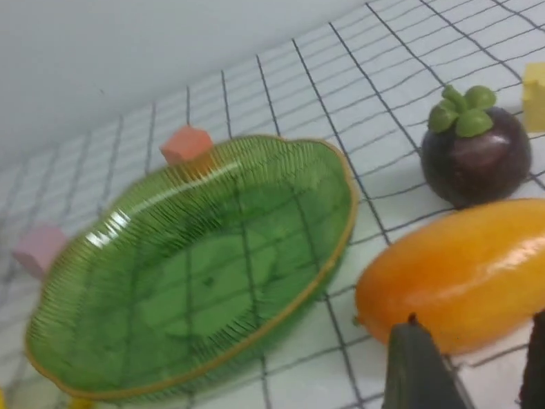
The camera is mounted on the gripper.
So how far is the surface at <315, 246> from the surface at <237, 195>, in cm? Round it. 11cm.
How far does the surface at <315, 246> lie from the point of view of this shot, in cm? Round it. 41cm.
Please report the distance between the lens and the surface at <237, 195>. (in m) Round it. 0.50m.
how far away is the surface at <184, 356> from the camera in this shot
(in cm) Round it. 39cm.
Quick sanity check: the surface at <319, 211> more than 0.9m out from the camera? No.
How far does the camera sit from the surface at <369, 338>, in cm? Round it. 33cm.
